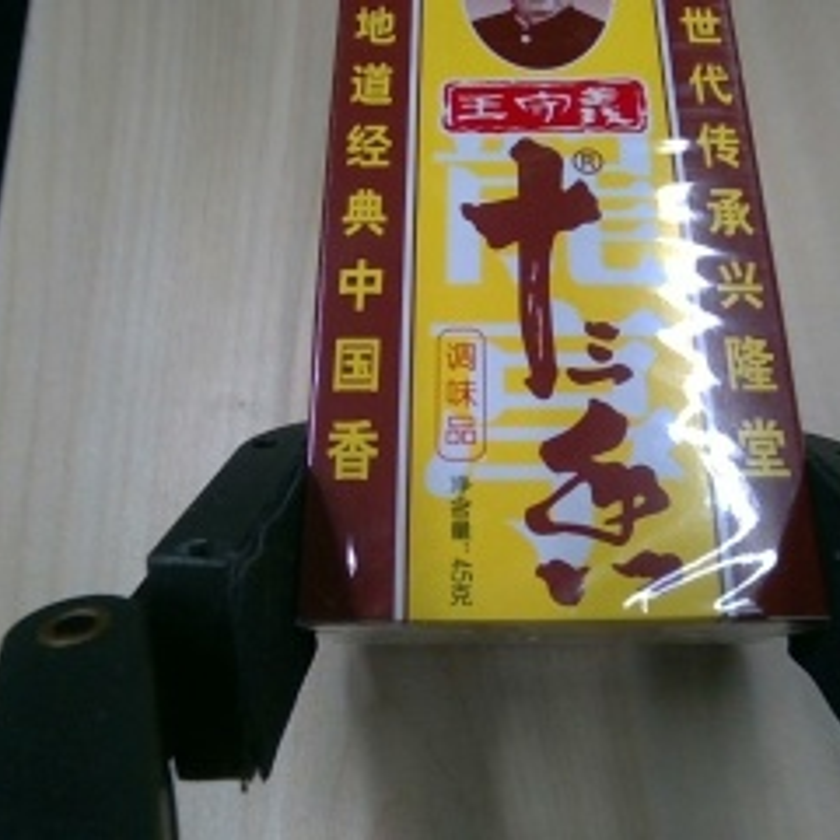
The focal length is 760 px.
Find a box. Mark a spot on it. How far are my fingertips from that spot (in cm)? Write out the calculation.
Where the fingertips would meet: at (531, 464), depth: about 11.2 cm
Box: at (554, 316), depth: about 8.3 cm
Forward = object depth - fingertip depth = 8.3 - 11.2 = -2.9 cm
Right of the fingertips: about 0.0 cm
Down from the fingertips: about -1.8 cm
Straight-line distance = sqrt(forward^2 + right^2 + down^2) = sqrt((-2.9)^2 + 0.0^2 + (-1.8)^2) = 3.4 cm
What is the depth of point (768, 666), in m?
0.11
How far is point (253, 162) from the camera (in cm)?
14.1
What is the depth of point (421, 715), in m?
0.11
